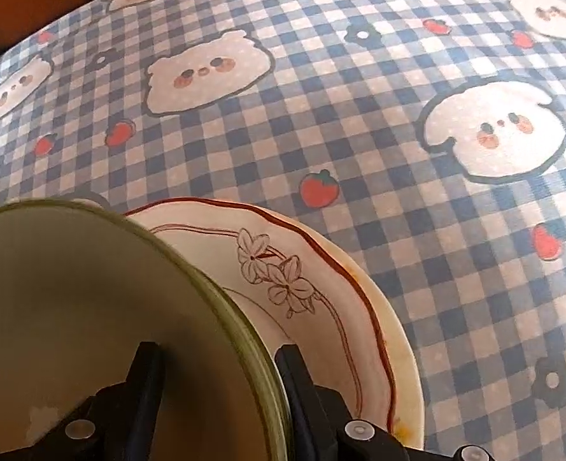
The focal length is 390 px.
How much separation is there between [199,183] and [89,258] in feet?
0.488

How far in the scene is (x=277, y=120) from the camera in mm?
249

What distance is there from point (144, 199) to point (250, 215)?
0.112 meters

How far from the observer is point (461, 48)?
255 mm

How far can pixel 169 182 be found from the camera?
0.241 metres

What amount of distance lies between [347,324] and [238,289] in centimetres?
5.2

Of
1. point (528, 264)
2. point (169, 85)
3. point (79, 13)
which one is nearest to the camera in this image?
point (528, 264)

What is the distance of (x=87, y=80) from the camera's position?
30.4 cm

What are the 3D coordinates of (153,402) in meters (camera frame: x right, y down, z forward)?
(-0.031, 0.043, 0.087)

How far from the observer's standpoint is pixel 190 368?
94mm

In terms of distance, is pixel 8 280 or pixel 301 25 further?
pixel 301 25

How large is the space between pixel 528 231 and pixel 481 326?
6.4 cm

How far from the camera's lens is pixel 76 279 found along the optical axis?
10.1 cm

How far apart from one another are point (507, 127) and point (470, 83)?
0.042m

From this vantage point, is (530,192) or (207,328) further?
(530,192)

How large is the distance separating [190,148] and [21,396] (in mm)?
185

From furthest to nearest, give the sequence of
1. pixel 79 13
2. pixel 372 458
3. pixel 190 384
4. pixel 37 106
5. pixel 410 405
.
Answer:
pixel 79 13
pixel 37 106
pixel 410 405
pixel 190 384
pixel 372 458

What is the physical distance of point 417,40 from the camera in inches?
10.37

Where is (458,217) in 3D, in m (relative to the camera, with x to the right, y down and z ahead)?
(0.099, -0.009, 0.206)

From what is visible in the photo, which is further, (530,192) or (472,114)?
(472,114)

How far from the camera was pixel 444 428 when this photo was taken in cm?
16.4

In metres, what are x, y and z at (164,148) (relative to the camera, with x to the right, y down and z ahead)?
(-0.079, -0.056, 0.253)

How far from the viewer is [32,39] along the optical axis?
1.185ft
